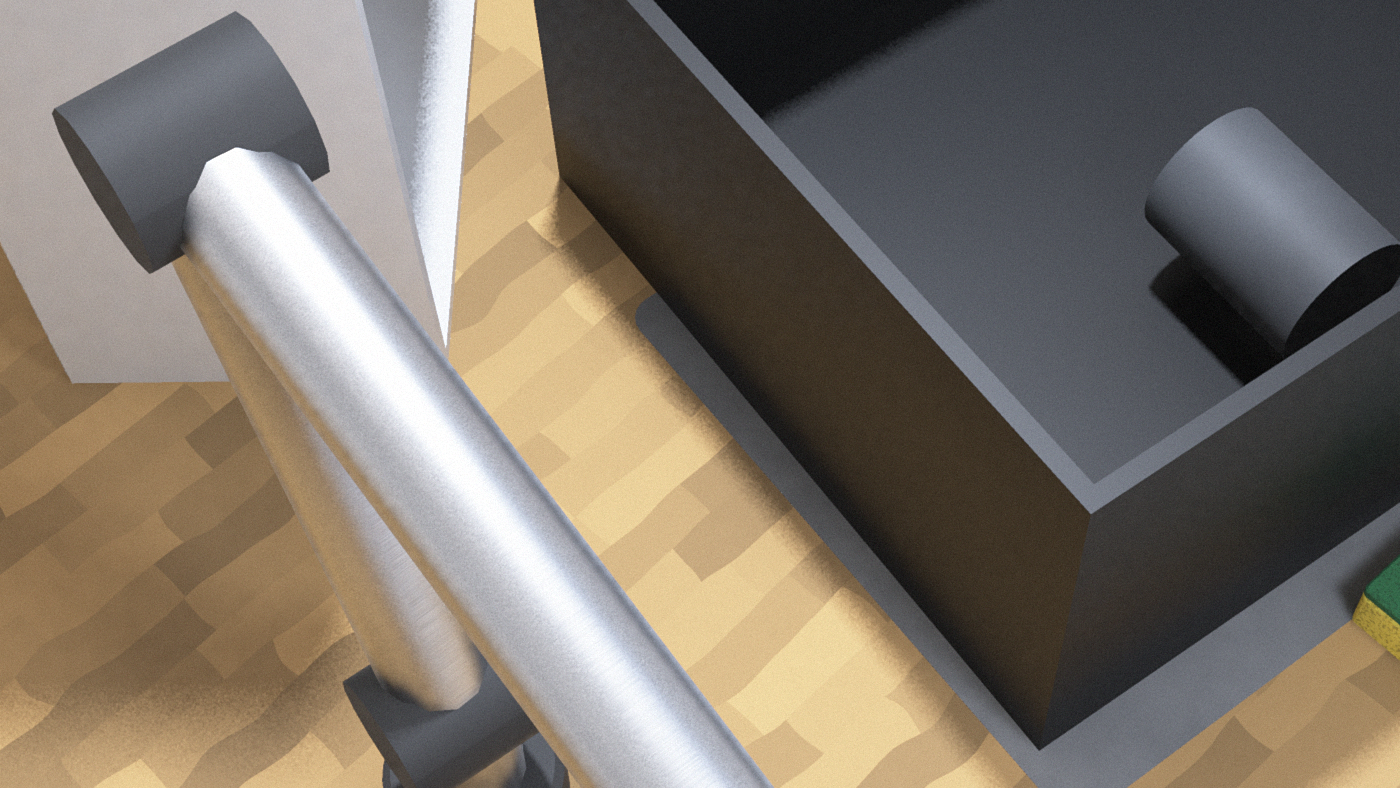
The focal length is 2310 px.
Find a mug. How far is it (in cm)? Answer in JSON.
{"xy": [1271, 230], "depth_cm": 106.6}
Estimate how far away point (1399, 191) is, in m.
1.186
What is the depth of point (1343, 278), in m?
1.054
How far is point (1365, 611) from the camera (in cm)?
104.6
